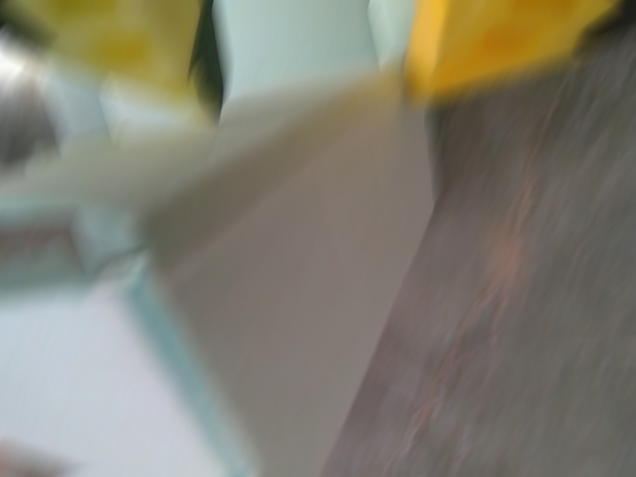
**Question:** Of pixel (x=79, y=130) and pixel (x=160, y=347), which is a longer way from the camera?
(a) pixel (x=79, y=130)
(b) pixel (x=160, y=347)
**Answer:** a

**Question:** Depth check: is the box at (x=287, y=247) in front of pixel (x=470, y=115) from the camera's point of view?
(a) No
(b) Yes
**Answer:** b

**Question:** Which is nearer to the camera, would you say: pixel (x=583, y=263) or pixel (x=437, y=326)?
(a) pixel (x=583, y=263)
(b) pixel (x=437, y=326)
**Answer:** a

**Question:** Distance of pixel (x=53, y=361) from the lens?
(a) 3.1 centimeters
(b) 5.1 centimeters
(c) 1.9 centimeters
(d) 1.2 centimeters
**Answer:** b

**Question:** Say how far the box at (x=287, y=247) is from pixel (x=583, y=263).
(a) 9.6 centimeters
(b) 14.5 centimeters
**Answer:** a

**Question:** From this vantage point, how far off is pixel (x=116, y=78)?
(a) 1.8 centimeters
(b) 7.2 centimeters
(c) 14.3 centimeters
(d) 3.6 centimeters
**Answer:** b

